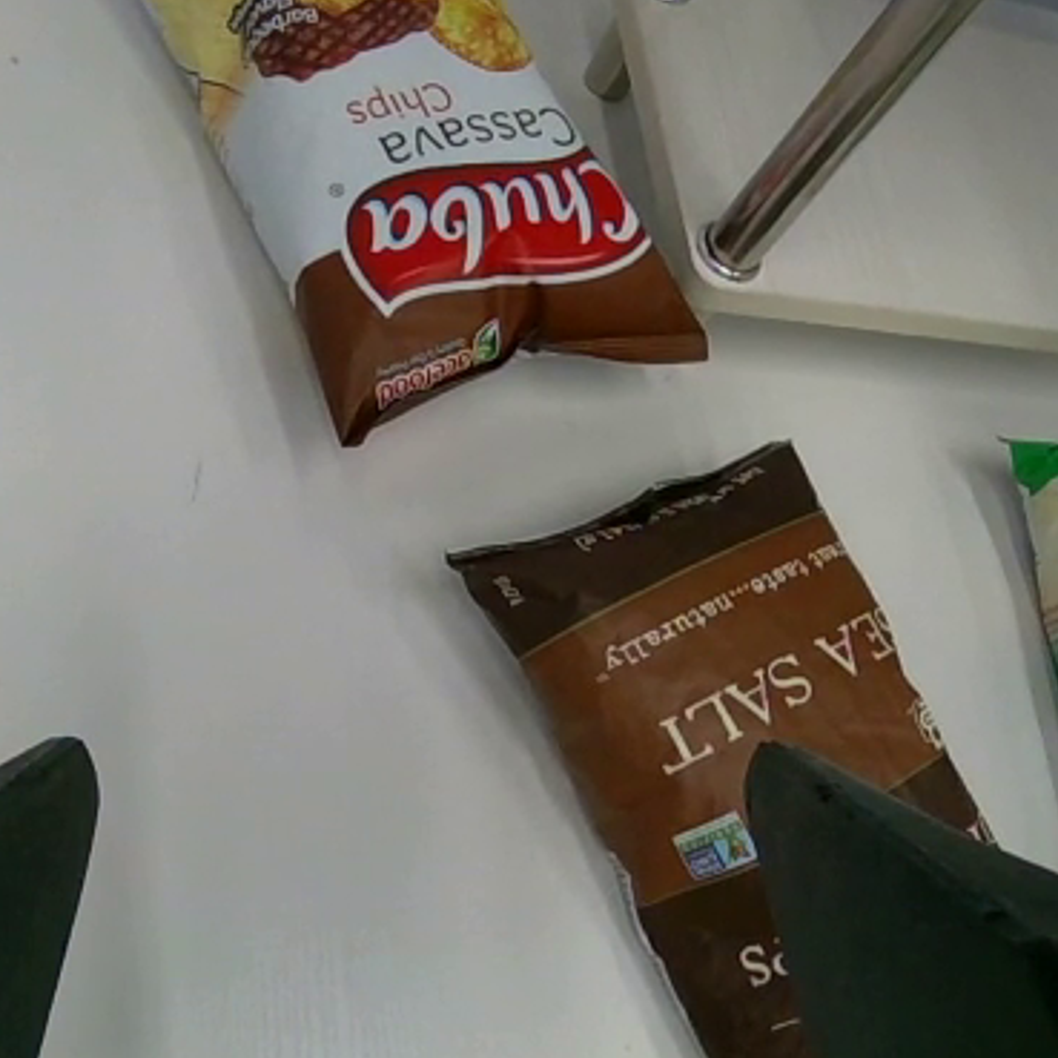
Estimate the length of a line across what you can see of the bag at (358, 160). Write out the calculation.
Actual size ≈ 13.0 cm
Endpoints: (251, 211), (539, 77)
Apparent size = sqrt((539 - 251)^2 + (211 - 77)^2) = 318 px
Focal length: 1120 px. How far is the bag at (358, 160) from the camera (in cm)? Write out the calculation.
Distance = focal length * actual size / apparent size = 1120 * 13.0 / 318 = 45.8 cm
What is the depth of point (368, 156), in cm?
41.9
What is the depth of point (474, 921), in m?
0.398
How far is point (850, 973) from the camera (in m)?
0.114
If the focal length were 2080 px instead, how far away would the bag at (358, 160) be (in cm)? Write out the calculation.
Distance = focal length * actual size / apparent size = 2080 * 13.0 / 318 = 85.0 cm
